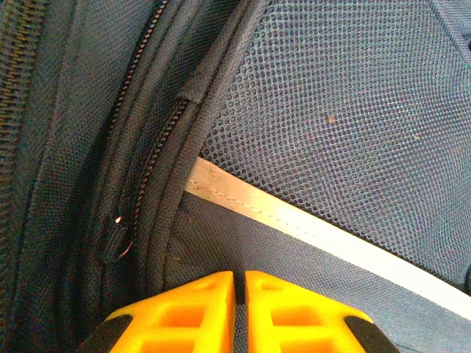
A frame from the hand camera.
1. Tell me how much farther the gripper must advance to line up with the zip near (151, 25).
22 millimetres
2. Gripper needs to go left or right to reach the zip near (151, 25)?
left
